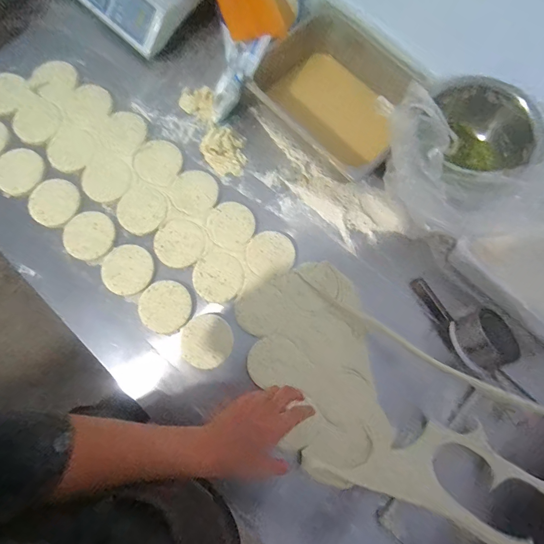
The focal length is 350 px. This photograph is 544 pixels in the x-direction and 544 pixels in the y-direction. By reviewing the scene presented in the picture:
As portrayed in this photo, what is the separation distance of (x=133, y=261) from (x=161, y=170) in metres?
0.199

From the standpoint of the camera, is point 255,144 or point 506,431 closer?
point 506,431

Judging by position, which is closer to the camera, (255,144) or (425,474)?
(425,474)

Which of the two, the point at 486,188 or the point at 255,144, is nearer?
the point at 486,188

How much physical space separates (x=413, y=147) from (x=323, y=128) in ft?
1.288

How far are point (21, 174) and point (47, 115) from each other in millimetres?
139

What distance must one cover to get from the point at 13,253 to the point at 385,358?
773 millimetres

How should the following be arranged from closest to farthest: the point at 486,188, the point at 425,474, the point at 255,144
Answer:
1. the point at 486,188
2. the point at 425,474
3. the point at 255,144

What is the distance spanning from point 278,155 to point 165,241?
298 mm

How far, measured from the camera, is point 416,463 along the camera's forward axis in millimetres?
626

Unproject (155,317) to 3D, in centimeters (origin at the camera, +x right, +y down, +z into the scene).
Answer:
(-22.6, 8.8, 68.7)

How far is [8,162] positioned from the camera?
742mm

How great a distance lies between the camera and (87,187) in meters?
0.745

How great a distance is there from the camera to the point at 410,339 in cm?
69.1

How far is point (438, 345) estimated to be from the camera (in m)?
0.666

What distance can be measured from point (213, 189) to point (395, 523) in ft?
2.278

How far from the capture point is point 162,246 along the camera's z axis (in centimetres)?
69.9

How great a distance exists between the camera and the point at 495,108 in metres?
0.597

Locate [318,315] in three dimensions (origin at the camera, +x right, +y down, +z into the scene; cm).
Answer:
(9.0, 8.3, 68.0)

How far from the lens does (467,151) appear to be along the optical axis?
2.138ft

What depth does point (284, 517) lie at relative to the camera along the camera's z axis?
0.640 metres

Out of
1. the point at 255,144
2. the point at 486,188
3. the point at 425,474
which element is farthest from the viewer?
the point at 255,144

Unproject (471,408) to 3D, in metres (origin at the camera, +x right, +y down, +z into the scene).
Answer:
(0.363, 0.248, 0.646)
